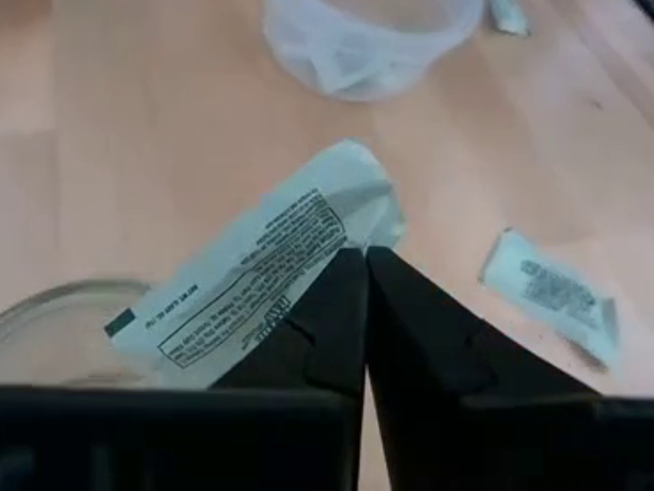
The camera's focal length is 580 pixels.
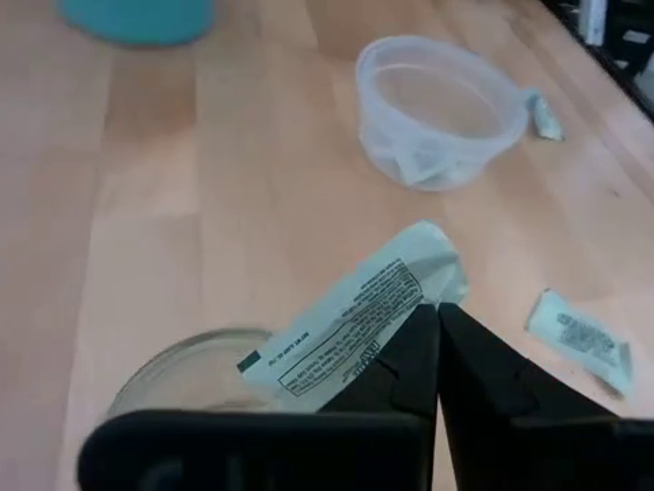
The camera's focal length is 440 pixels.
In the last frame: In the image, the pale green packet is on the right.
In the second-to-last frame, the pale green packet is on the right.
